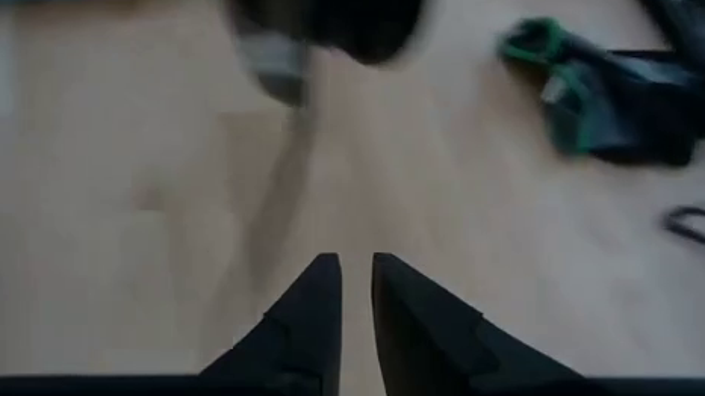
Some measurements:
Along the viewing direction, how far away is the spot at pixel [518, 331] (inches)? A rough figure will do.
13 inches
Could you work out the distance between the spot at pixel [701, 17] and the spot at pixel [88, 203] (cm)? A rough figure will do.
269 centimetres
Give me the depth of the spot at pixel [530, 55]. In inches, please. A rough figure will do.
17 inches
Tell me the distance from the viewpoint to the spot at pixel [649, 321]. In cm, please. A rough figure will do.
38 centimetres
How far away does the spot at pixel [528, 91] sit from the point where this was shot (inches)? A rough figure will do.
18 inches
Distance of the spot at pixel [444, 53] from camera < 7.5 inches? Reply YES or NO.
NO
